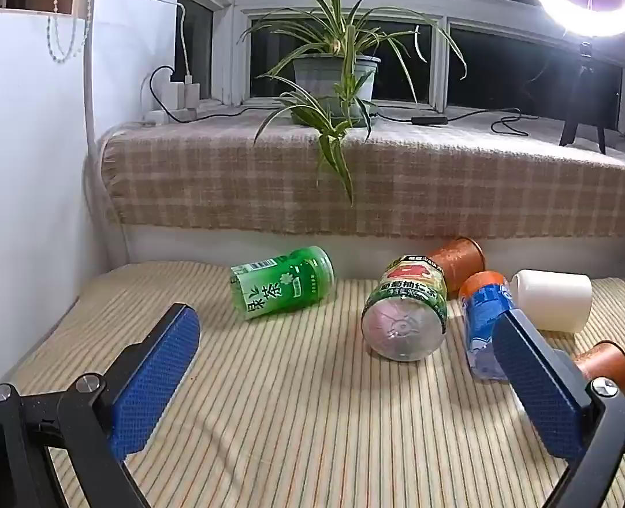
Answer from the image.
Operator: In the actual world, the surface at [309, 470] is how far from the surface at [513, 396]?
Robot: 0.21 m.
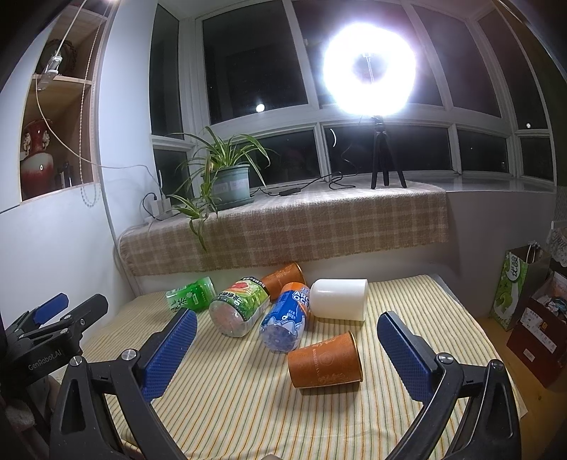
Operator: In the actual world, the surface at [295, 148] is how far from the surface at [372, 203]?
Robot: 0.87 m.
